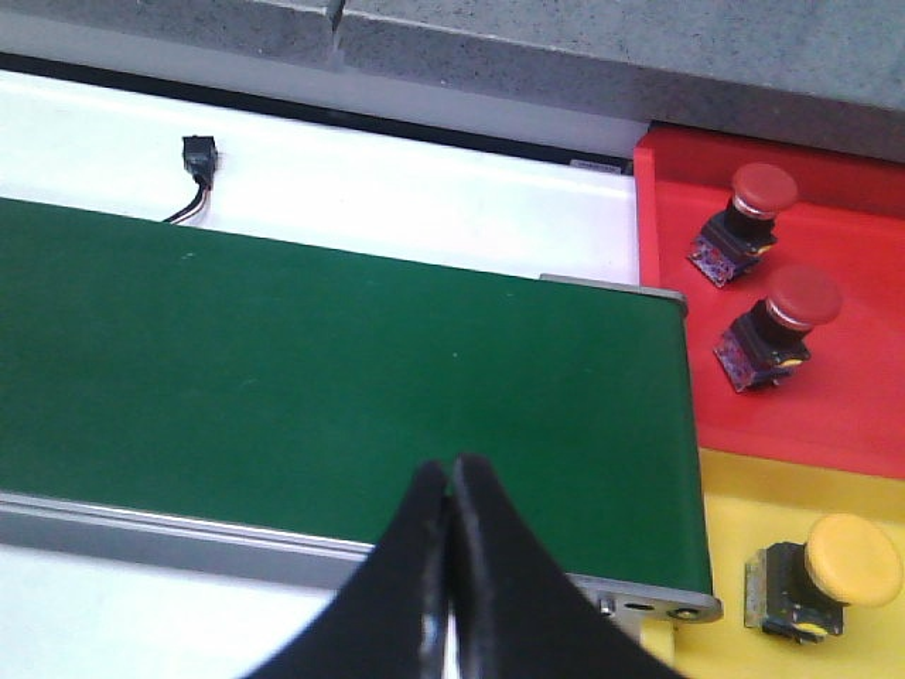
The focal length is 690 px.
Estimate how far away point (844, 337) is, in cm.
44.4
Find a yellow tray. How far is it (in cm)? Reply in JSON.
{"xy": [761, 502], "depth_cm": 37.3}
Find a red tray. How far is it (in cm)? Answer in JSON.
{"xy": [835, 416], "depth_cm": 40.9}
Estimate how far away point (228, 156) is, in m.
0.49
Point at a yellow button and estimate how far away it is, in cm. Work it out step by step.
Location: (853, 562)
Edge pixels: (847, 603), (861, 518)
Apparent span = sqrt((861 - 847)**2 + (603 - 518)**2) = 86 px
Actual span ~ 3.6 cm
Depth = focal length * actual span / apparent span = 690 * 3.6 / 86 = 28.9 cm
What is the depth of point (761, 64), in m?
0.45
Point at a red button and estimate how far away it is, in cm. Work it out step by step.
Location: (761, 184)
Edge pixels: (735, 172), (793, 201)
Apparent span = sqrt((793 - 735)**2 + (201 - 172)**2) = 65 px
Actual span ~ 3.6 cm
Depth = focal length * actual span / apparent span = 690 * 3.6 / 65 = 38.2 cm
